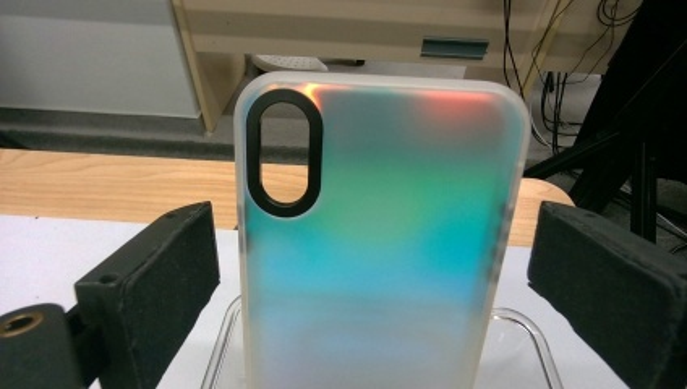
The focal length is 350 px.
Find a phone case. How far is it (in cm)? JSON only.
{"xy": [381, 243], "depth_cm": 9.9}
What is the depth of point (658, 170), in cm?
99.4
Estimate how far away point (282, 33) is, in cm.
115.9
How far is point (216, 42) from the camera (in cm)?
119.4
